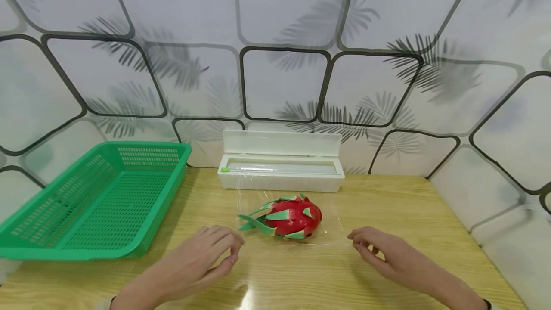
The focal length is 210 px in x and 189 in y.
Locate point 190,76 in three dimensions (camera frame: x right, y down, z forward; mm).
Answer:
(-190, -195, 465)

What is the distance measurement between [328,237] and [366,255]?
0.446 feet

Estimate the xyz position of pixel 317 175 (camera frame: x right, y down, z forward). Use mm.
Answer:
(114, 62, 554)

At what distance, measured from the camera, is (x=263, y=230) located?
45.2cm

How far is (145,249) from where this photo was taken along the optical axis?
1.404 ft

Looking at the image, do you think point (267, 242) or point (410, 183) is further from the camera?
point (410, 183)

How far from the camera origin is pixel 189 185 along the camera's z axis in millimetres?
601

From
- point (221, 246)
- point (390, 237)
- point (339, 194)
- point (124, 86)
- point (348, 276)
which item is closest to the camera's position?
point (221, 246)

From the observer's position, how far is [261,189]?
21.45 inches

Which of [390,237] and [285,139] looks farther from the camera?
[285,139]

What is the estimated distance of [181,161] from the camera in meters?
0.536

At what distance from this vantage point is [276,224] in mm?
444

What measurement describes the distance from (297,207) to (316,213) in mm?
48

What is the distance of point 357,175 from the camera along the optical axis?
0.661 m

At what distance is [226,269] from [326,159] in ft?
1.330

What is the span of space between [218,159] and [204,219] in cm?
21.2

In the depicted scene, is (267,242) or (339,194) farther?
(339,194)

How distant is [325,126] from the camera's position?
1.868 feet

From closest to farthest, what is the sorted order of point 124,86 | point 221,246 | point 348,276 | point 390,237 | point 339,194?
point 221,246 < point 390,237 < point 348,276 < point 124,86 < point 339,194

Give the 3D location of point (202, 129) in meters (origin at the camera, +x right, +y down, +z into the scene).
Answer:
(-0.203, -0.077, 0.580)

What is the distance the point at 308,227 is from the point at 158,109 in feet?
1.560

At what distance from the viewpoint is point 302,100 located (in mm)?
514

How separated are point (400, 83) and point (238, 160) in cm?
44.8
